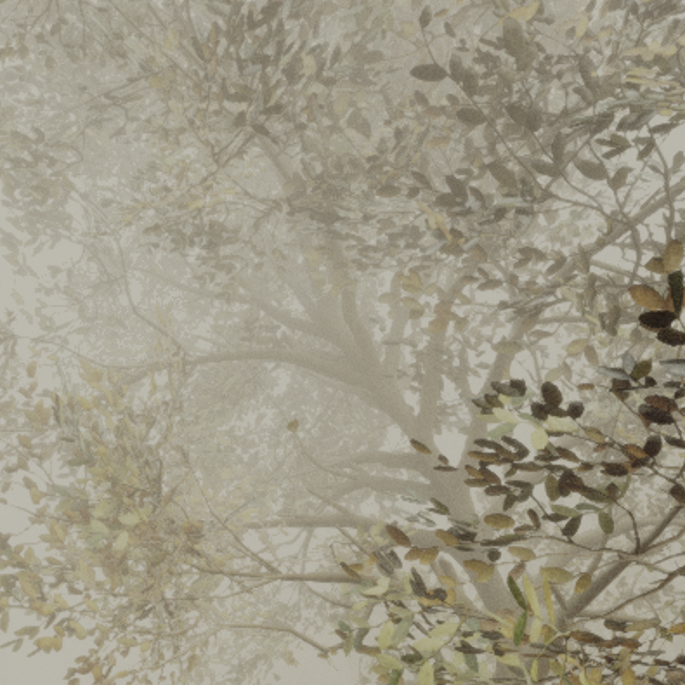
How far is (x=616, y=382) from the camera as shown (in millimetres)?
3137

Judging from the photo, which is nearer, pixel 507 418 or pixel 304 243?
pixel 507 418

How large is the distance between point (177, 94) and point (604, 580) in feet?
22.3

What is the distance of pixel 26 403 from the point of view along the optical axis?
7535 millimetres

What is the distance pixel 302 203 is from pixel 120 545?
439cm

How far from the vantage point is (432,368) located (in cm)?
809

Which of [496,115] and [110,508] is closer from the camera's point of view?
[110,508]

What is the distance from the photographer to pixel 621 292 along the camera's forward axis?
5480 millimetres

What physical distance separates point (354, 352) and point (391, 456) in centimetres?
175

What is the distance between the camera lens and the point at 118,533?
462 cm

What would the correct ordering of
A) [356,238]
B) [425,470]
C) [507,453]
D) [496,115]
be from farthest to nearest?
[425,470], [356,238], [496,115], [507,453]

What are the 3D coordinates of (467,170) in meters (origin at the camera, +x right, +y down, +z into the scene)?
(1.12, -1.56, 5.70)

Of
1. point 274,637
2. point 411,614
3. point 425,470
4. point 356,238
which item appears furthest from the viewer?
point 274,637

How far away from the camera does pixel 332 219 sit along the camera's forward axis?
618 centimetres

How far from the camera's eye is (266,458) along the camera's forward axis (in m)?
13.9

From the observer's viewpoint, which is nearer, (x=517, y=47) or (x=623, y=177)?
(x=517, y=47)

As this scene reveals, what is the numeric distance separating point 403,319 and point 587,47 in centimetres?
493

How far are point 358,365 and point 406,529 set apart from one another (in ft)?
8.80

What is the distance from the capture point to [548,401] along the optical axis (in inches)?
112

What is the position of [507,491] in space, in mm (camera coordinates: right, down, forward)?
(1008, 958, 3575)

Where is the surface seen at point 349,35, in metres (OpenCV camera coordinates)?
(0.01, -3.19, 6.39)

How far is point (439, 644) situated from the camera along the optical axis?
327cm

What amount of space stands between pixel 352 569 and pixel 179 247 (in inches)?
160
